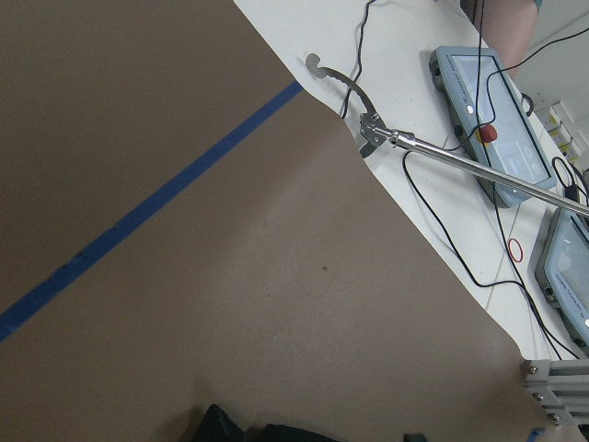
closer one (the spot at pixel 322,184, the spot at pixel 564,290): spot at pixel 322,184
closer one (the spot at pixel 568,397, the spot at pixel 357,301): spot at pixel 357,301
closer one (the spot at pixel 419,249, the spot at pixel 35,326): spot at pixel 35,326
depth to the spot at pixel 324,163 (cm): 36.7
